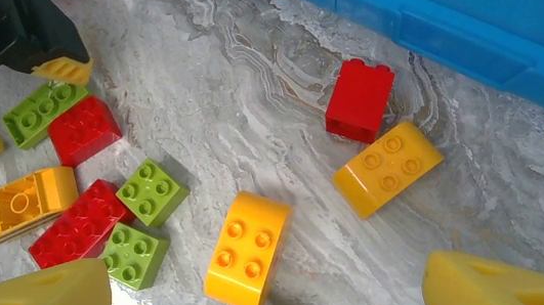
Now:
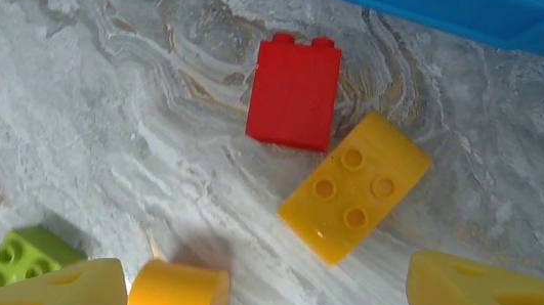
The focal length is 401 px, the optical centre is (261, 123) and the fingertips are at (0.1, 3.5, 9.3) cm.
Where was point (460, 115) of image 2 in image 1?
[468, 134]
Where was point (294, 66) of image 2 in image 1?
[363, 78]
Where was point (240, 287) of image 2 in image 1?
[297, 227]
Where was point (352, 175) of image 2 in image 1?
[391, 154]
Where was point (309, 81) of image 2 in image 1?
[372, 89]
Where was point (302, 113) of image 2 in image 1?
[364, 108]
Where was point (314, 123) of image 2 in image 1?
[371, 115]
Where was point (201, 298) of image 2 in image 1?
[279, 214]
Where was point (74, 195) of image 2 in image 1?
[188, 147]
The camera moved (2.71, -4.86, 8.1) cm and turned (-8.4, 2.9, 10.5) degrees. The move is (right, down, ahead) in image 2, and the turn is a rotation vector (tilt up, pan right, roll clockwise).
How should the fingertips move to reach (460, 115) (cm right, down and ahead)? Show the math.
Match in image 1: (468, 134)
Lens distortion: small
Without the rotation = (468, 134) rotated by (8.4, -2.9, -10.5) degrees = (439, 40)
Disparity in y = 40 - 115 = -75 px
Pixels from centre = 40 - 123 = -83 px
Depth = (focal length × move down - pixels from centre × move ahead) / disparity = (401 × (-4.86) - (-83) × 8.1) / (-75) = (-1948.86 - (-672.3)) / (-75) = -1276.56 / (-75) = 17.0 cm
Right of the camera = (x - centre x) × depth / focal length = (460 - 261) × 17.0 / 401 = 8.4 cm
Down from the camera = (y - centre y) × depth / focal length = (115 - 123) × 17.0 / 401 = -0.3 cm
From the fingertips = (right, down, depth) - fingertips = (8.4, -0.3, 17.0) - (0.1, 3.5, 9.3) = (8.3, -3.8, 7.7) cm
Would the fingertips close on that exact spot? no
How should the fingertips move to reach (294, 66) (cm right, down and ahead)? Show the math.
Match in image 1: (363, 78)
Lens distortion: small
Without the rotation = (363, 78) rotated by (8.4, -2.9, -10.5) degrees = (329, 2)
Disparity in y = 2 - 66 = -64 px
Pixels from centre = 2 - 123 = -121 px
Depth = (focal length × move down - pixels from centre × move ahead) / disparity = (401 × (-4.86) - (-121) × 8.1) / (-64) = (-1948.86 - (-980.1)) / (-64) = -968.76 / (-64) = 15.1 cm
Right of the camera = (x - centre x) × depth / focal length = (294 - 261) × 15.1 / 401 = 1.2 cm
Down from the camera = (y - centre y) × depth / focal length = (66 - 123) × 15.1 / 401 = -2.1 cm
From the fingertips = (right, down, depth) - fingertips = (1.2, -2.1, 15.1) - (0.1, 3.5, 9.3) = (1.1, -5.6, 5.8) cm
Would the fingertips close on that exact spot? no
